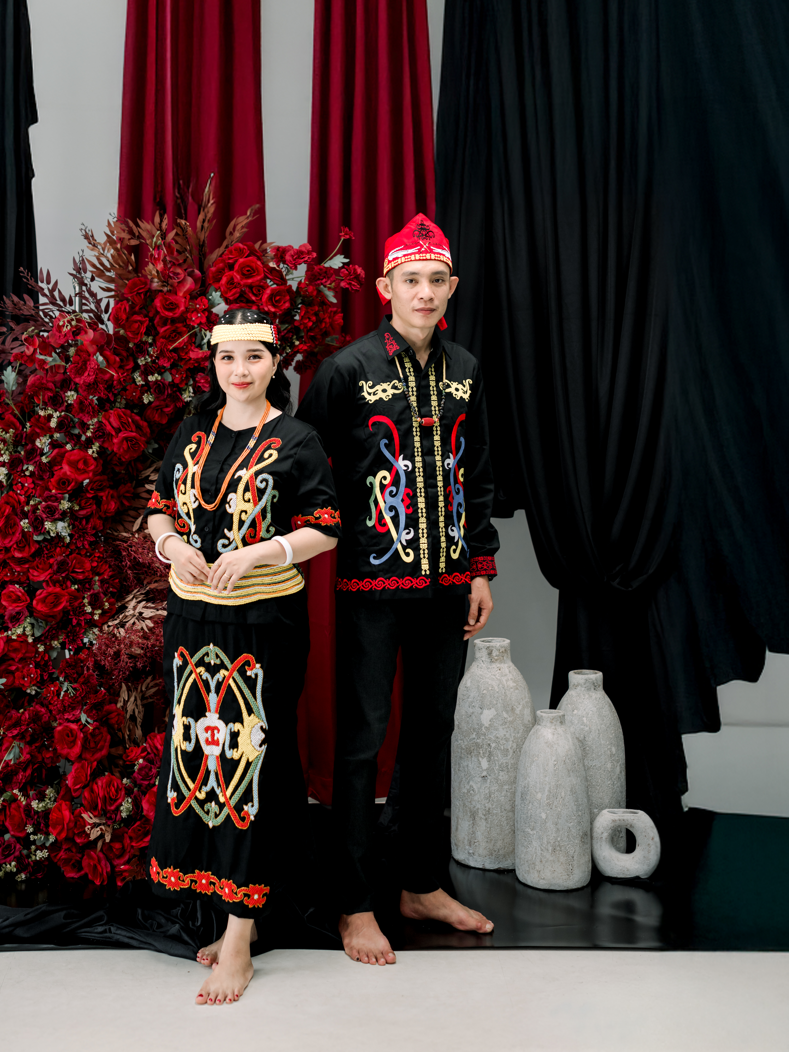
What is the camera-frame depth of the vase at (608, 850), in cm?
520.0
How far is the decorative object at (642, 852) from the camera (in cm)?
520.0
